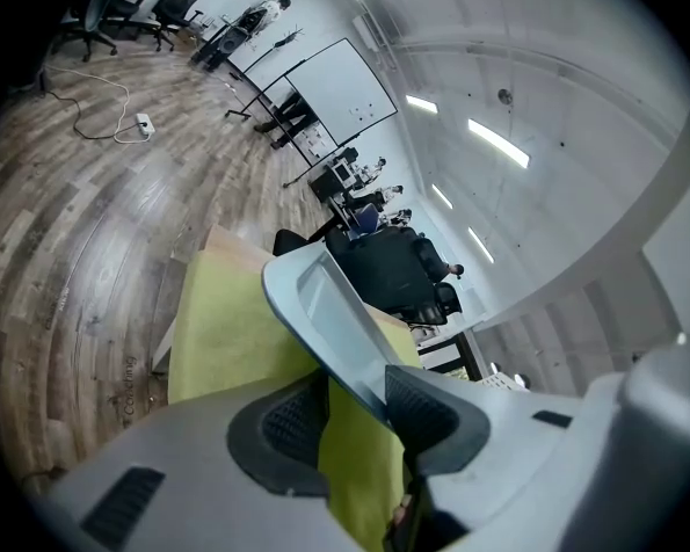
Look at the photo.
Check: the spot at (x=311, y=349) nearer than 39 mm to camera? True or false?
false
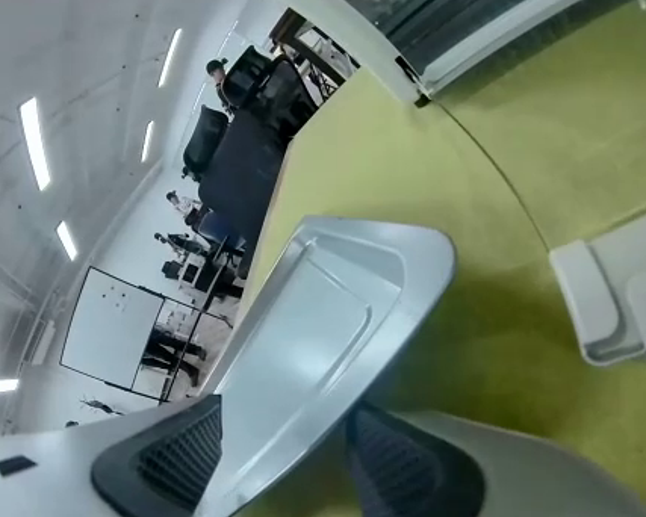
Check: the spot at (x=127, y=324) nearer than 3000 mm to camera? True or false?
true
